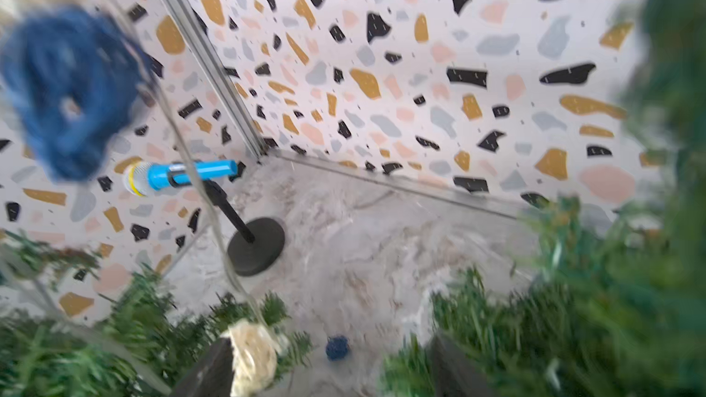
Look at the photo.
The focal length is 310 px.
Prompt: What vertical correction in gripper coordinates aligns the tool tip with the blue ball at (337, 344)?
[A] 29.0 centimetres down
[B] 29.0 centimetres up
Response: [A]

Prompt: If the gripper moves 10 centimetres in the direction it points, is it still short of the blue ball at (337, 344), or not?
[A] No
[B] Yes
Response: [B]

